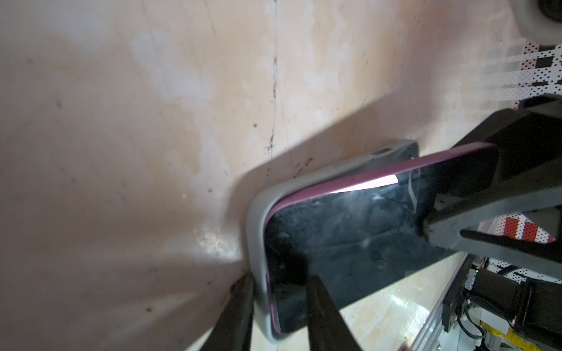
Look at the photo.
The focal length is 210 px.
Question: What's the camera depth reading for the phone at [349, 229]?
A) 16.2in B) 1.9in C) 3.9in D) 8.0in
Answer: C

Question: Find the depth of the case at [256, 223].
A) 5.9in B) 1.8in C) 3.3in
Answer: C

Question: what depth is the point at [439, 102] at
A) 15.1in B) 30.0in C) 7.6in D) 3.8in
Answer: C

Question: distance from camera to the point at [43, 220]?
A) 2.2in B) 1.4in
Answer: A

